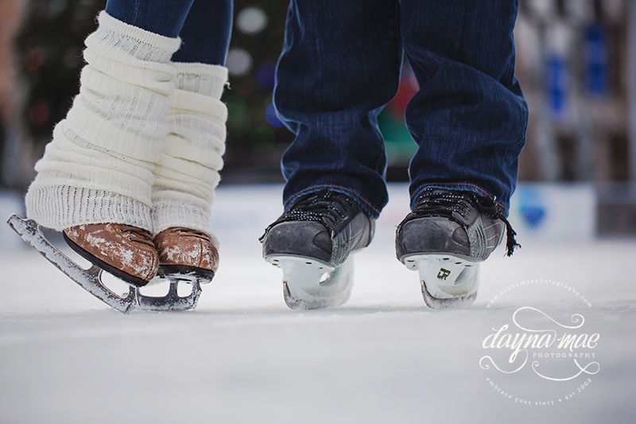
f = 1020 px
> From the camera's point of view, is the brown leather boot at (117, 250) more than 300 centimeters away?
no
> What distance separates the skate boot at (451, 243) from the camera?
About 136.2 centimeters.
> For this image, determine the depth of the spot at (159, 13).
138.7 centimeters.
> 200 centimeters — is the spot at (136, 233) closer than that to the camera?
yes
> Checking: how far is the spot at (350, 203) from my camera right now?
That's 151.7 centimeters.
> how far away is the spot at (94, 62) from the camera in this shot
Estimated at 139.9 centimeters.
